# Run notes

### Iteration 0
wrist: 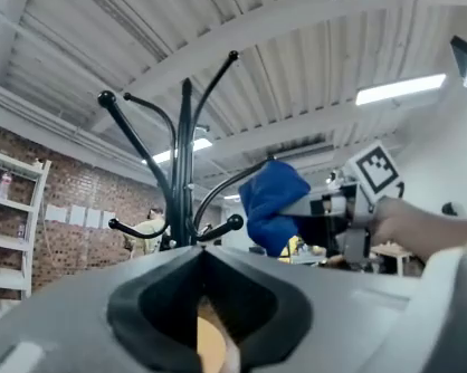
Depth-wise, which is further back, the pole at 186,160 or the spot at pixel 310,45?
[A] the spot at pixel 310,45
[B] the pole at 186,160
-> A
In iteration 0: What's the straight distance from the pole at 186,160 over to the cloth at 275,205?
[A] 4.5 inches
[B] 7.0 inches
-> B
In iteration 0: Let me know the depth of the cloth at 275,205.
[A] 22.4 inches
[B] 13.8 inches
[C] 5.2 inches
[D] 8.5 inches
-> D

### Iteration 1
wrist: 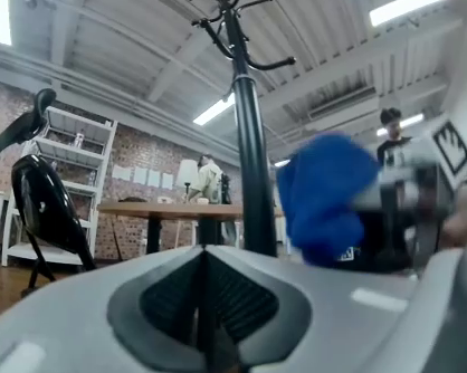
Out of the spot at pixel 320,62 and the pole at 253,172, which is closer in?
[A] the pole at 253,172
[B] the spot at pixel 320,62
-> A
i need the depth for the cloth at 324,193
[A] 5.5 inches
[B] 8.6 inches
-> A
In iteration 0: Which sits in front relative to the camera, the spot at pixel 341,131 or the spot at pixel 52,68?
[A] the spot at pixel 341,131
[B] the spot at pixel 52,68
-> B
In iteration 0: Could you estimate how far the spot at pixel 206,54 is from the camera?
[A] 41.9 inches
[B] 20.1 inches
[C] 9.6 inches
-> A
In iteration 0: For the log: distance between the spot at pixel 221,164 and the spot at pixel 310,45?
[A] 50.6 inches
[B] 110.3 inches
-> B
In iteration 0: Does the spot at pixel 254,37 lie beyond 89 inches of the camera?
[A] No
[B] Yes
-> A
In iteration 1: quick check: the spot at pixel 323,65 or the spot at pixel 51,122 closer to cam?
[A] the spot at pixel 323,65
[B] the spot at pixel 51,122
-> B
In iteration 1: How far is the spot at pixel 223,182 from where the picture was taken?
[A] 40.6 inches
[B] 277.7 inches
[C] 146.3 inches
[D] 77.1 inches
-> D
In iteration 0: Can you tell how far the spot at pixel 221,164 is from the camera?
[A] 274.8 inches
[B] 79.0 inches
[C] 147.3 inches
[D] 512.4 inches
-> C
